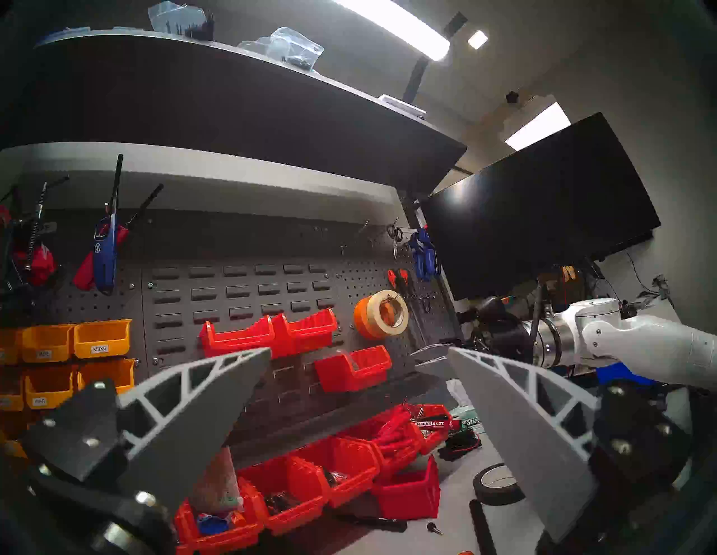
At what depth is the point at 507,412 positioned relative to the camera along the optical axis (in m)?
0.074

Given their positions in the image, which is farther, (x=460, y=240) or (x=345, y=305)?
(x=460, y=240)

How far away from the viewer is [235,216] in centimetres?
67.1

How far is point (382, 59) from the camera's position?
65.82 inches

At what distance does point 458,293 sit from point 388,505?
59.6 centimetres

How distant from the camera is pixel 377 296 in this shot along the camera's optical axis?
675 millimetres

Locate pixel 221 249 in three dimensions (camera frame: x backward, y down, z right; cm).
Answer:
(-62.0, -6.7, -32.0)

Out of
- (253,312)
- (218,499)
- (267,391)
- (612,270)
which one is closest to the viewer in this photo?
(218,499)

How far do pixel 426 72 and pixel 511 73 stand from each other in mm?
850

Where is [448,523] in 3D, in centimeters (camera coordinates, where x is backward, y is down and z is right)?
(-37.9, 40.3, 14.9)

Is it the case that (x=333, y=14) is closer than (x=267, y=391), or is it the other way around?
(x=267, y=391)

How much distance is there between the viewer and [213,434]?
76 mm

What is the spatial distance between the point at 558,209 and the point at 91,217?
1.127m

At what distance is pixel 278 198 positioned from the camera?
903 millimetres

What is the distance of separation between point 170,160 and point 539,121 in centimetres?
140.4

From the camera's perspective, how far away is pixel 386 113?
707 millimetres

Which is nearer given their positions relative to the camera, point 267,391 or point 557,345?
point 557,345

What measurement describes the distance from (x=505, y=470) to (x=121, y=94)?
107.7 cm

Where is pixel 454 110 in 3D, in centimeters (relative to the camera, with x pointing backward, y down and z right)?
(-236.3, -156.8, 89.9)

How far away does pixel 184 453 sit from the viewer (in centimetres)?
6.4

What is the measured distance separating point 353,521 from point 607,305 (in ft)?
1.899

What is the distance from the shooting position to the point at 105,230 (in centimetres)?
41.2

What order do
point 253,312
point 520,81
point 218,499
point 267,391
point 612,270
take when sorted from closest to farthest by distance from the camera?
point 218,499
point 267,391
point 253,312
point 612,270
point 520,81
